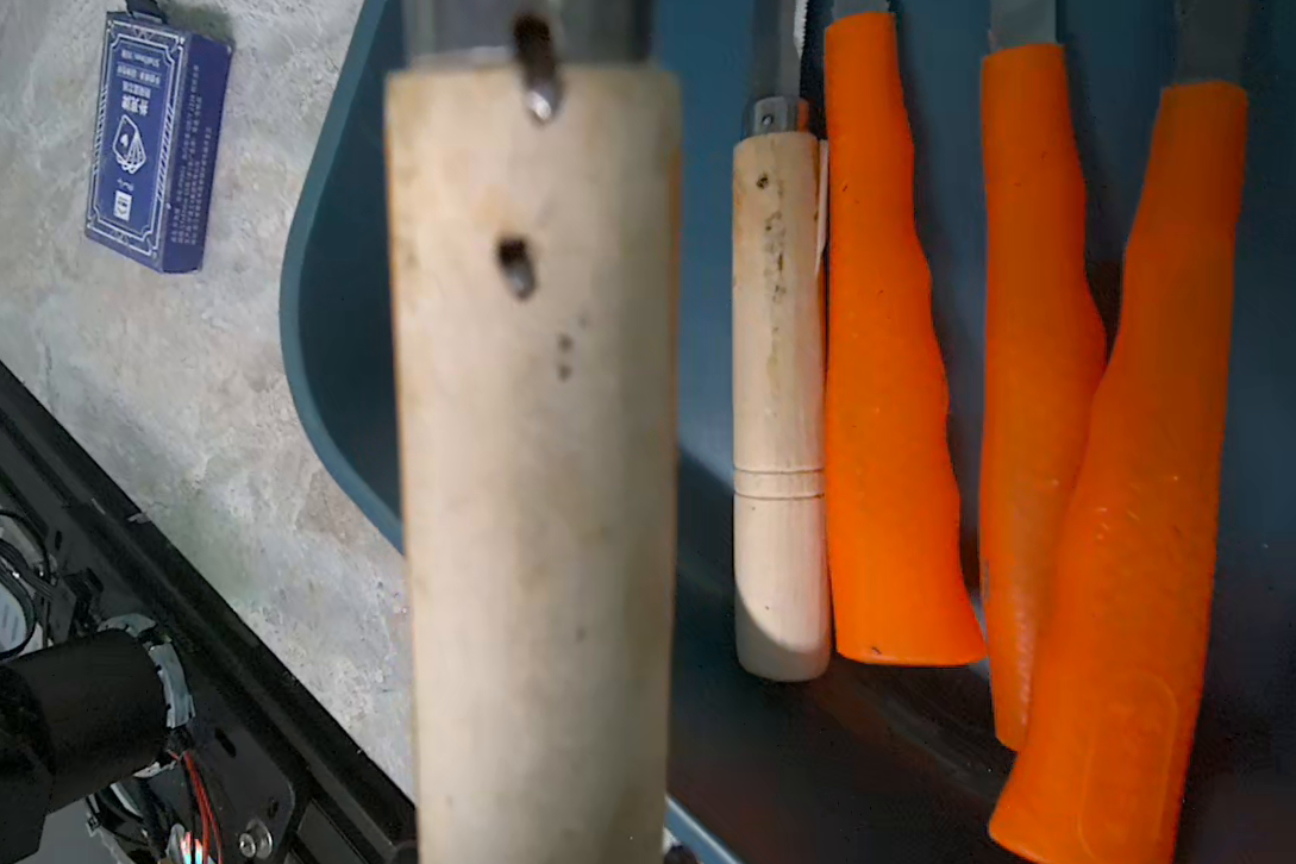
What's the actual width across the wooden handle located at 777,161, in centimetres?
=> 2.0
